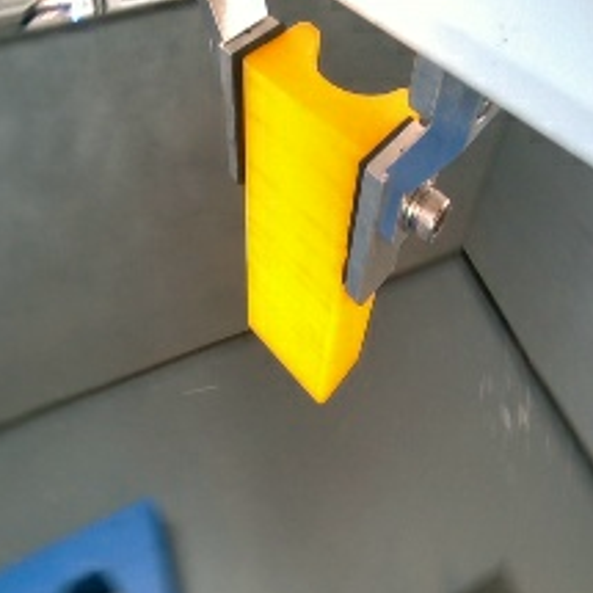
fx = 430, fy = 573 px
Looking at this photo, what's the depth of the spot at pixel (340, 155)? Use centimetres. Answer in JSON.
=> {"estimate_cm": 11.8}
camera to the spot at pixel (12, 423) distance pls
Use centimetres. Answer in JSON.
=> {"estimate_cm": 34.1}
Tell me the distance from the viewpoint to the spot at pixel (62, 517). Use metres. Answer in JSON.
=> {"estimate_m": 0.313}
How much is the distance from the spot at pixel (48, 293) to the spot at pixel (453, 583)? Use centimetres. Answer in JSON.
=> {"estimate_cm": 34.7}
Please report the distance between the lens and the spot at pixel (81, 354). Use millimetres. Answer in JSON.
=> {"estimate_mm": 348}
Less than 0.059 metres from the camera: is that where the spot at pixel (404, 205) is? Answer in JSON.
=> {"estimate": false}
